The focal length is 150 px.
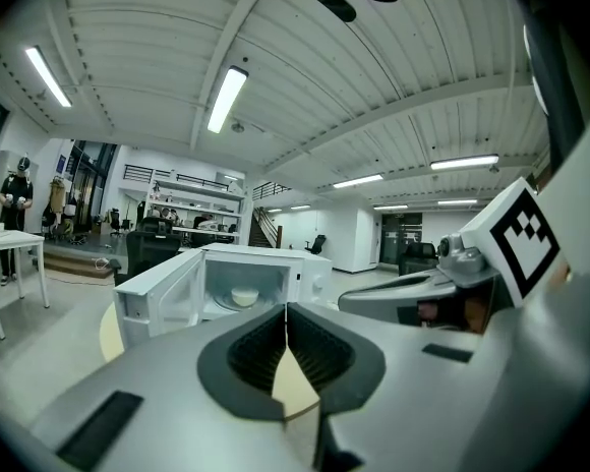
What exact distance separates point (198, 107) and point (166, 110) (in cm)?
80.3

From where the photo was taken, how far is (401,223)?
509.1 centimetres

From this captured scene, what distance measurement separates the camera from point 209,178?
14.561 feet

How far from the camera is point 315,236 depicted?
5.750m

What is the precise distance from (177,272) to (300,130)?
2.871m

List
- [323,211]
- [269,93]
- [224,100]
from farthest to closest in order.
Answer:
[323,211], [269,93], [224,100]

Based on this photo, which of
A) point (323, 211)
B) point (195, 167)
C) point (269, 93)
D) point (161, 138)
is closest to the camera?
point (269, 93)

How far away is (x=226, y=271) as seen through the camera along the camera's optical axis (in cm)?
69.9

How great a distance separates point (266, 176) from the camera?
155.37 inches

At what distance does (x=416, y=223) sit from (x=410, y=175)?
8.412 ft

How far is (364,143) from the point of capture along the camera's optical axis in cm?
246.8

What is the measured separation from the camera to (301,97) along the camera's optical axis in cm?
159.8

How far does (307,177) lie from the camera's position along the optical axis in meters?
4.319

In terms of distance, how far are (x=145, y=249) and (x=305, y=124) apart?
272.9 centimetres

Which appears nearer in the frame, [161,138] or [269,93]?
[269,93]

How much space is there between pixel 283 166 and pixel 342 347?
148.87 inches

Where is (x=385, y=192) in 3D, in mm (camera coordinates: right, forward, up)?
(3010, 4626, 1404)

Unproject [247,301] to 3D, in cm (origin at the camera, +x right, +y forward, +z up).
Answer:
(-16.9, 52.2, -24.2)

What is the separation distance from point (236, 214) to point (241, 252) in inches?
122.36

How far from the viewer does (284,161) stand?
3271mm

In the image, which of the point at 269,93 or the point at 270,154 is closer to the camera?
the point at 269,93

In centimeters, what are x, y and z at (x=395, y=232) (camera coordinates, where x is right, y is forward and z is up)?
(375.8, 524.6, 10.0)

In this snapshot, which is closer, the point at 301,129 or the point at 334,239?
the point at 301,129
